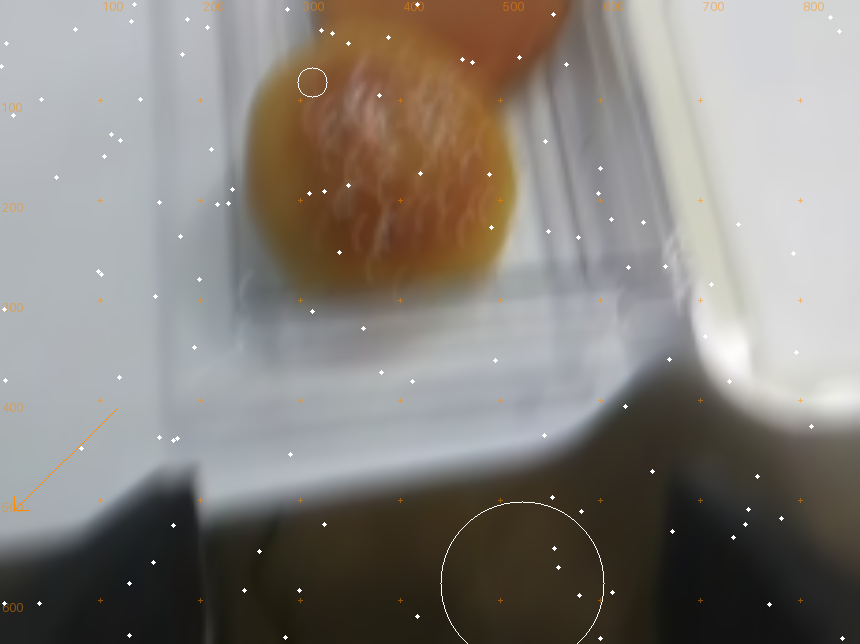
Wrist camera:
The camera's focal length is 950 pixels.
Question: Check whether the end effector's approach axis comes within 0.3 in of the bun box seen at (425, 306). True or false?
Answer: false

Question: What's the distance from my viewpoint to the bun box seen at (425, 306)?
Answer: 11.0 in

